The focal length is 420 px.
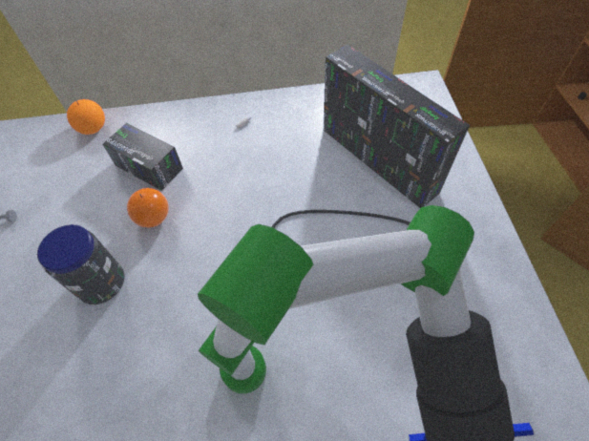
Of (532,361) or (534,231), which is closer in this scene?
(532,361)

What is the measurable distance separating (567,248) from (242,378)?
1.30 m

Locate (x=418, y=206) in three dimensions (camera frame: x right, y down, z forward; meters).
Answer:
(0.245, -0.027, 0.832)

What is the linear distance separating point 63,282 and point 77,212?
0.775 ft

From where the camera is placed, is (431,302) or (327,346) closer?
(431,302)

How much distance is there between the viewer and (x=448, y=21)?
2.20 metres

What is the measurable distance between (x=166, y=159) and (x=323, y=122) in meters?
0.34

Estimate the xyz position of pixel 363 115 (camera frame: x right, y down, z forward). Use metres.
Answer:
(0.130, -0.199, 0.803)

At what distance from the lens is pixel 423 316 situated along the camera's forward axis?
365 mm

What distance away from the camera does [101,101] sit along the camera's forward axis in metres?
1.37

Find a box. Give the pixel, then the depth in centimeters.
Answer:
[389,125], 75.9 centimeters

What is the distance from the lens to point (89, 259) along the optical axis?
0.66 m

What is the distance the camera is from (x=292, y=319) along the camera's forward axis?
71.9cm

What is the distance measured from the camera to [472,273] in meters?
0.75

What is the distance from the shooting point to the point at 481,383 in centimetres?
34.5

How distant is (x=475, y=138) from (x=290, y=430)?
4.970ft

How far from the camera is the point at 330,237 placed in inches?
31.64

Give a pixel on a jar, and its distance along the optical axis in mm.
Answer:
(80, 263), 643 mm

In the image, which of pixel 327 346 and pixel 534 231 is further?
pixel 534 231
